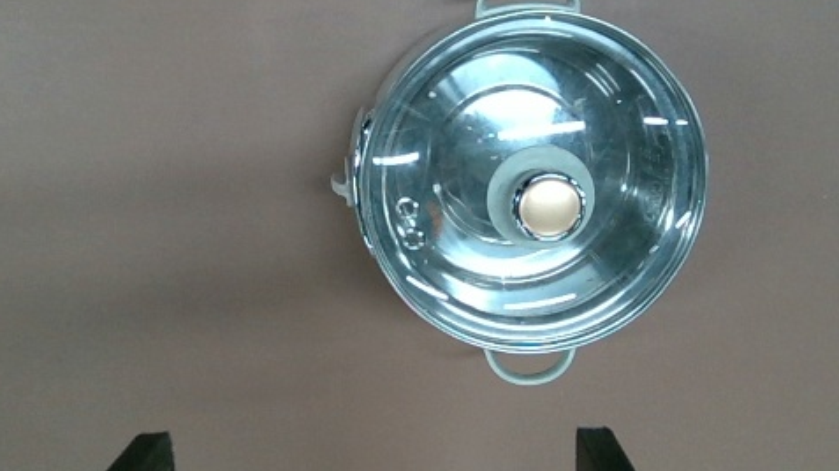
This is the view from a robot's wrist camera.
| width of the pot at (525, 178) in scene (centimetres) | 23.9 |
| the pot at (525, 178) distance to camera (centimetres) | 42.5 |
